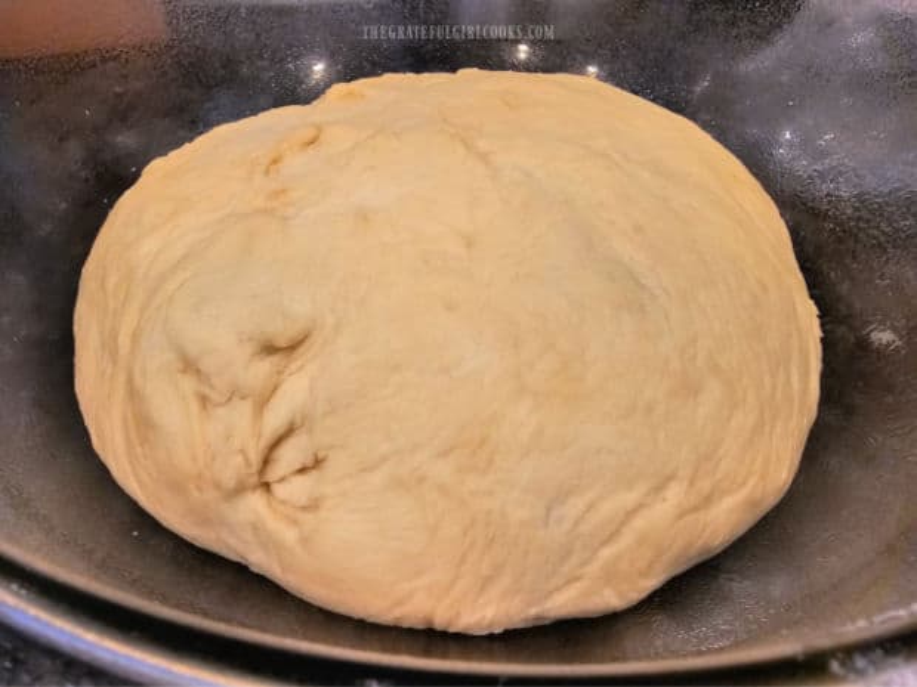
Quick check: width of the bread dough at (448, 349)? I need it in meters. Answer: 0.195 meters
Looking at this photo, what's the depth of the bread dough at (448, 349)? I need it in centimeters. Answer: 34.0 centimeters
